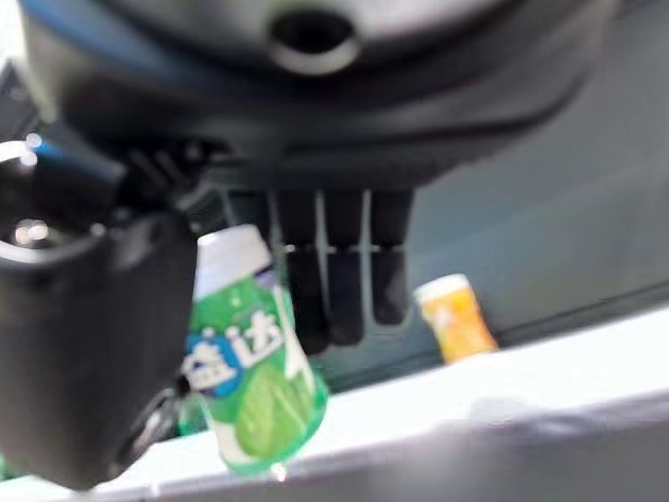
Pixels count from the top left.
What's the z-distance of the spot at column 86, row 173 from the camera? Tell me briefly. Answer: 5.1 cm, roughly.
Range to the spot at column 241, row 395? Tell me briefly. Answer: Roughly 8.7 cm from the viewpoint.
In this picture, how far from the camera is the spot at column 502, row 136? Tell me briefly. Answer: The spot at column 502, row 136 sits about 6.1 cm away.
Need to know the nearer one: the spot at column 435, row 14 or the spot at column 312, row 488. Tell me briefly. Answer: Should be the spot at column 435, row 14.
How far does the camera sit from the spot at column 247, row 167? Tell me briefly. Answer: 6.7 cm or so.
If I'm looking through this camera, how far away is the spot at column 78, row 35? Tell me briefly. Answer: It's roughly 4.5 cm from the lens.
